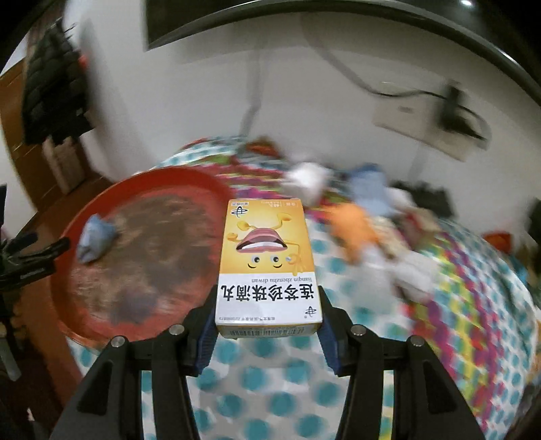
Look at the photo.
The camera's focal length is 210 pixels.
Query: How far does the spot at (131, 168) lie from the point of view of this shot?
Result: The camera is 1011 millimeters from the spot at (131, 168).
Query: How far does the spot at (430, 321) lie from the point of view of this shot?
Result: The camera is 170 millimeters from the spot at (430, 321).
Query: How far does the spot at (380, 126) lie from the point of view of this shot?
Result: The camera is 284 millimeters from the spot at (380, 126).
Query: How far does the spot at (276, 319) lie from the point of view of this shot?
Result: The camera is 89 millimeters from the spot at (276, 319).
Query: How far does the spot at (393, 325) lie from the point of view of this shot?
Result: The camera is 177 millimeters from the spot at (393, 325).
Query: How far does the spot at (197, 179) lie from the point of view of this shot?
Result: The camera is 341 millimeters from the spot at (197, 179).
